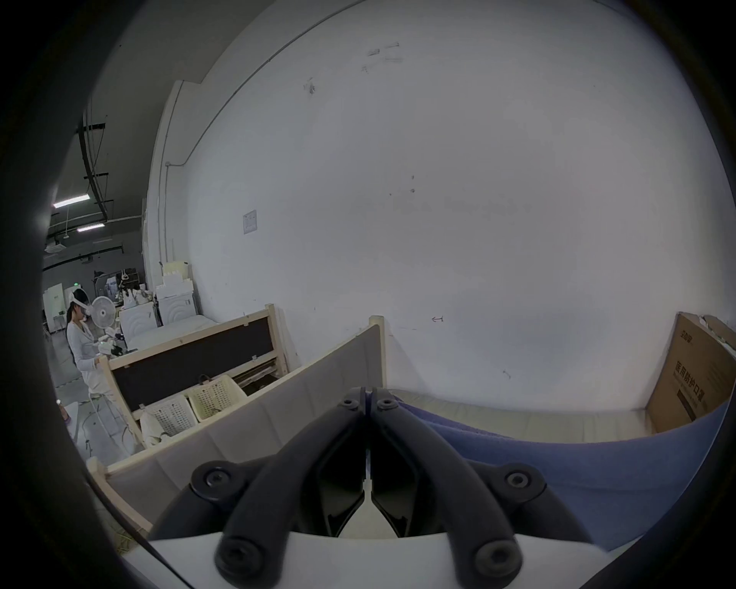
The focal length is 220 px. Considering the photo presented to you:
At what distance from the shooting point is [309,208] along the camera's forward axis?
1.107 m

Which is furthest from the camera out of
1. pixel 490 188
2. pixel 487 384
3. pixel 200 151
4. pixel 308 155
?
pixel 200 151

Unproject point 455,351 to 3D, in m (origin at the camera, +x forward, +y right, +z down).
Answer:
(0.867, 0.371, 0.242)

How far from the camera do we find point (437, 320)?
34.77 inches

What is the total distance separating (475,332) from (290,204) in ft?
3.931

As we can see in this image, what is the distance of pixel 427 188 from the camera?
0.776m

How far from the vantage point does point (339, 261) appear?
1079mm

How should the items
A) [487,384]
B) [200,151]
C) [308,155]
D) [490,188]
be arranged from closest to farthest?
[490,188], [487,384], [308,155], [200,151]

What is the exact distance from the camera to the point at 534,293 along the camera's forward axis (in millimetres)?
650

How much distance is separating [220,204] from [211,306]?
1.326 m

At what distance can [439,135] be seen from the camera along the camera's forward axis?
0.686m

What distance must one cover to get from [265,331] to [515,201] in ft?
5.092

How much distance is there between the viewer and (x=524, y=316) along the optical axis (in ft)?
2.250

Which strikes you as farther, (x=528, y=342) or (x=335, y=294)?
(x=335, y=294)

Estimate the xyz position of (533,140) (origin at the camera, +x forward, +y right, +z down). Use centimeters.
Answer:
(50.2, 59.9, -56.1)

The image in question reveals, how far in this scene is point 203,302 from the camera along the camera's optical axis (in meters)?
2.480

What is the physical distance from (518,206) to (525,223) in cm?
6.5

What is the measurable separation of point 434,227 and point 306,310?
0.876 m

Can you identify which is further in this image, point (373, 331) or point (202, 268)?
point (202, 268)

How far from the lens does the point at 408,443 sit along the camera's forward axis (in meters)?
0.063

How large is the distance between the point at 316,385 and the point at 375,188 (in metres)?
0.819

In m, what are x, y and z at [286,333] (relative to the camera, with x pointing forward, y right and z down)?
(1.458, -0.581, 0.273)

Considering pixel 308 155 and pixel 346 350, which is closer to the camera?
pixel 346 350
